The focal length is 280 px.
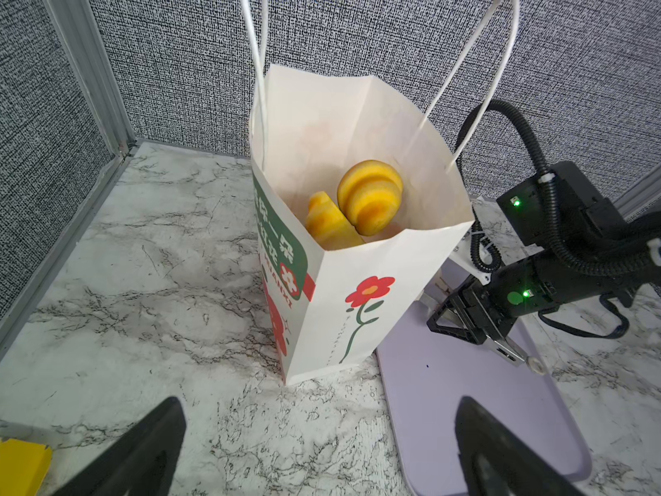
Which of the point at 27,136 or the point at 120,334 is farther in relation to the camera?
the point at 27,136

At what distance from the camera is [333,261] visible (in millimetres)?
158

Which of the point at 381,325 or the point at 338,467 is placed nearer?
the point at 381,325

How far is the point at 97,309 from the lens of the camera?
0.34m

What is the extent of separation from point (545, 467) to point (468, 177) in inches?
27.57

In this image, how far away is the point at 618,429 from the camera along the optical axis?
1.375 feet

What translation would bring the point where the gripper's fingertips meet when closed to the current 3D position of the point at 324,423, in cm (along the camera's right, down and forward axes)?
(-0.2, 14.5, 23.4)

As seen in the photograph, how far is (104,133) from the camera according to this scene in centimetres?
51.2

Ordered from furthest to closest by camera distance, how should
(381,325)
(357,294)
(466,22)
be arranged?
(466,22)
(381,325)
(357,294)

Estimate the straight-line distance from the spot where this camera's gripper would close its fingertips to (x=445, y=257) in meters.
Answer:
0.15

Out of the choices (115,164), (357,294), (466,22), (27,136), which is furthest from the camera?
(115,164)

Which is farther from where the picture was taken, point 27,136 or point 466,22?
point 466,22

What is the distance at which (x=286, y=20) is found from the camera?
447mm

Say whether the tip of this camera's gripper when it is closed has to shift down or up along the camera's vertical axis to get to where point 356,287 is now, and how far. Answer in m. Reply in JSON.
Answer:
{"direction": "up", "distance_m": 0.026}

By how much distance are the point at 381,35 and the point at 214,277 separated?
1.497 ft

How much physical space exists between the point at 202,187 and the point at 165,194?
2.48 inches

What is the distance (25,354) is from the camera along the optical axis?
0.29 meters

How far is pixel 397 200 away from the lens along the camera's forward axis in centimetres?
25.0

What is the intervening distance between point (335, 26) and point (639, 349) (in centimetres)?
73.8

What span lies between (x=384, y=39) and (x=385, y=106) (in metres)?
0.28

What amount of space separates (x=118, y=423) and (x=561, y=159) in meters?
0.91

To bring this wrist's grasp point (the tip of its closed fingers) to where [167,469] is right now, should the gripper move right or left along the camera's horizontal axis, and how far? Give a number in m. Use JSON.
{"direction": "left", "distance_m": 0.046}

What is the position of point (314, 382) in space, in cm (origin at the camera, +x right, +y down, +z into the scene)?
(-2.1, 16.2, 35.2)

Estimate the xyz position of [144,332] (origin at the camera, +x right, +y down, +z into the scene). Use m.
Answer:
(-0.236, 0.100, 0.335)

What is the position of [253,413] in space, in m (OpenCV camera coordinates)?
(-0.091, 0.182, 0.316)

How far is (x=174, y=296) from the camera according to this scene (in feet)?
1.22

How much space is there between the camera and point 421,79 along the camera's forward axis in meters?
0.53
